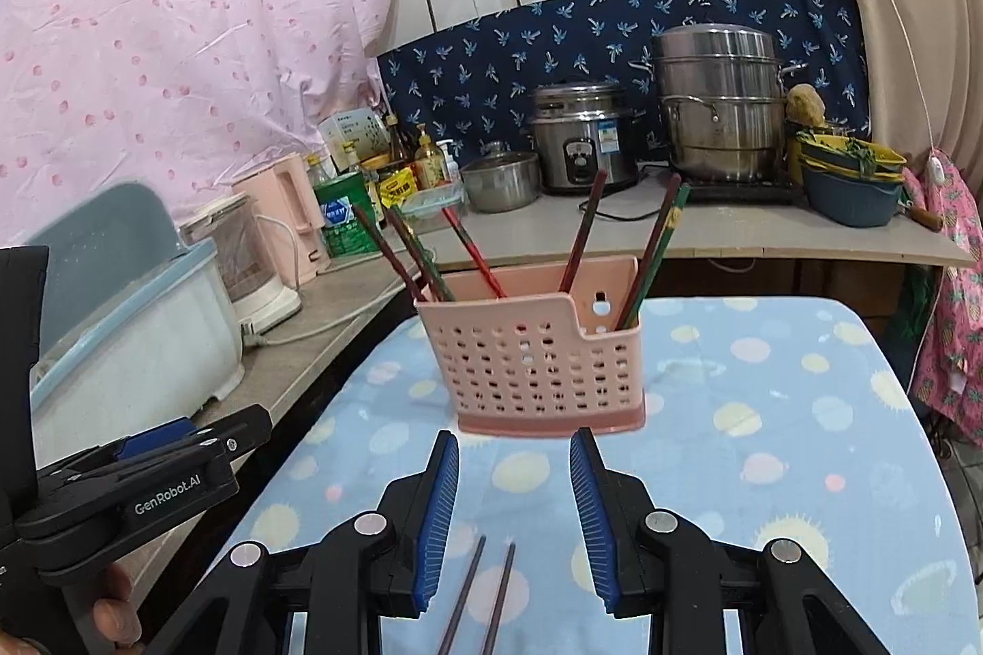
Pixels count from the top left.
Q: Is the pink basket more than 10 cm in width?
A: Yes
